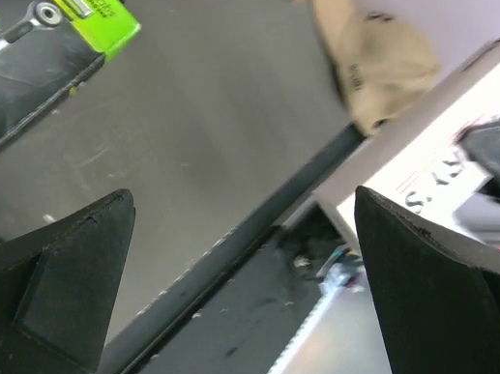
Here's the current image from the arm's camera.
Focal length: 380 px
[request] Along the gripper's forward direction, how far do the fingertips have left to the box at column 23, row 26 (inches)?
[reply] About 6.2 in
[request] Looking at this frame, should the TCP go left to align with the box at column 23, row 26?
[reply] Yes
